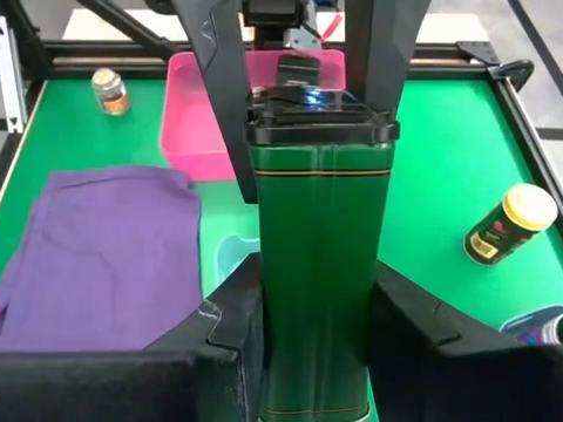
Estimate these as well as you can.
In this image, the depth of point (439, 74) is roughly 25 in.
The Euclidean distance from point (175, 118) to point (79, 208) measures 7 in.
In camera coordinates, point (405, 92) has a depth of 24 in.
